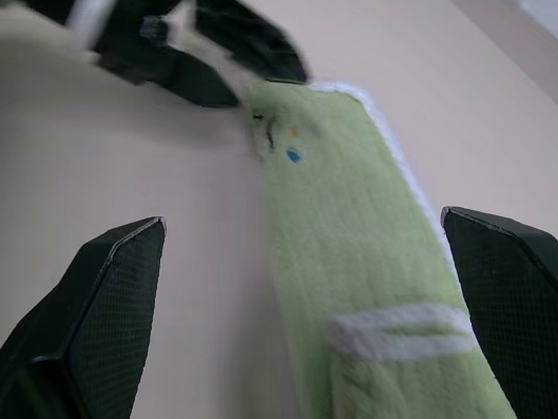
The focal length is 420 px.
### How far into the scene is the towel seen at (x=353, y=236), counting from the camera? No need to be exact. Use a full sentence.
Looking through the camera, the towel seen at (x=353, y=236) is about 9 inches away.

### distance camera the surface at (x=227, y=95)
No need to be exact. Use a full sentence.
The z-distance from the camera to the surface at (x=227, y=95) is 10 inches.

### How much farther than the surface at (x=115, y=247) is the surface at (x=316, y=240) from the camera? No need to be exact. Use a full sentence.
The difference in camera distance, the surface at (x=316, y=240) minus the surface at (x=115, y=247), is 5 inches.

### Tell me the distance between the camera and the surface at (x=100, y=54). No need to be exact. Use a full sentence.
The distance from the camera to the surface at (x=100, y=54) is 8 inches.

